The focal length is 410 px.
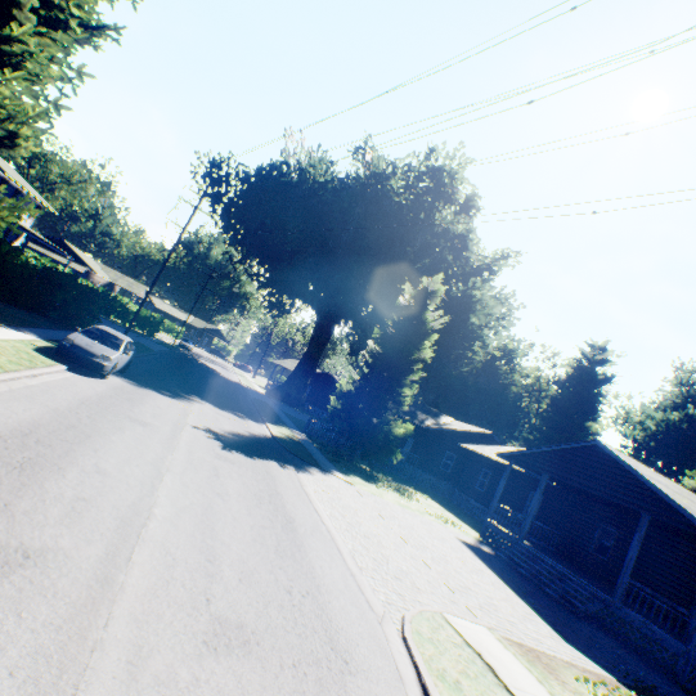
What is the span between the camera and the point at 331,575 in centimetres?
816

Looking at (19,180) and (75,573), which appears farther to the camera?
(19,180)

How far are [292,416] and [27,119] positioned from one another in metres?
31.6

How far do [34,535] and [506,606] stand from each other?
12.3m

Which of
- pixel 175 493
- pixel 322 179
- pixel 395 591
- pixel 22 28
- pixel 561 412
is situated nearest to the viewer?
pixel 175 493

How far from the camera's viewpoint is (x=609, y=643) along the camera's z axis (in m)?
14.0

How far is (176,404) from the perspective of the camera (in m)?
17.2

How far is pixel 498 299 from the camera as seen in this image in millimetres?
47810

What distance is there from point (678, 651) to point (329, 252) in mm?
39119

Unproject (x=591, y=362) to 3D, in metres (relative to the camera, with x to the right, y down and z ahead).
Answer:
(31.05, 1.75, 54.35)

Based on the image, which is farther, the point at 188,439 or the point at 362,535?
the point at 188,439

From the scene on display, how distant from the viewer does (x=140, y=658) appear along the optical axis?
402 cm

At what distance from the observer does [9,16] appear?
1092 cm

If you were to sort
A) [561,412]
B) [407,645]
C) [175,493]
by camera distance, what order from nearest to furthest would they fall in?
[407,645]
[175,493]
[561,412]

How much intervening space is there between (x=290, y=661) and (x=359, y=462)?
24963 mm

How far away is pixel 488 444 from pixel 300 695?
35225mm

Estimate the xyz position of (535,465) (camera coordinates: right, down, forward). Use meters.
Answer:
(9.65, 6.02, 21.88)

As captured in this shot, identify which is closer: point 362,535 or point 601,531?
point 362,535

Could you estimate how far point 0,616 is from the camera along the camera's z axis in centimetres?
366

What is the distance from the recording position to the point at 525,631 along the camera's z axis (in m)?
11.0

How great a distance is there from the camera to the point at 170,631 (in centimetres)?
457

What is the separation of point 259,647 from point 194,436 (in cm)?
932

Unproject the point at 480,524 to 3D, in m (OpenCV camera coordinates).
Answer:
(9.05, 12.09, 29.05)
